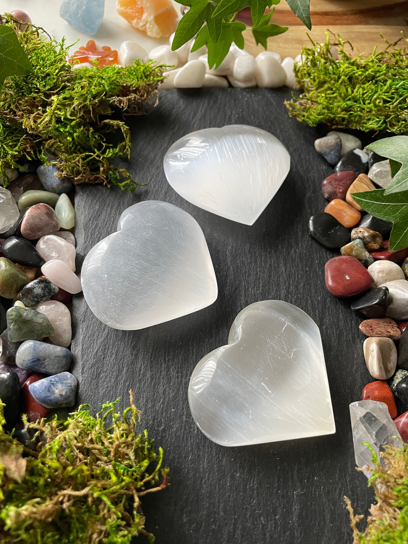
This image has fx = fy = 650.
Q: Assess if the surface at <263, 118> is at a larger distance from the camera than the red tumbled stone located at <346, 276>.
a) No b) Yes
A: b)
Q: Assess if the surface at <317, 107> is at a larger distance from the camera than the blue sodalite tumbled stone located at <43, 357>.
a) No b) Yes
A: b)
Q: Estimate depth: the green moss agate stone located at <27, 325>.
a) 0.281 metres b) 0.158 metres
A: a)
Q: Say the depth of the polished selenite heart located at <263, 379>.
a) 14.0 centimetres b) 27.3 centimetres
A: b)
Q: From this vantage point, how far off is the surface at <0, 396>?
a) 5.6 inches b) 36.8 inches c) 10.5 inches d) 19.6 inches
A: c)
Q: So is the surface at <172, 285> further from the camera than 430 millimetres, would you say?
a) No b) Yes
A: a)
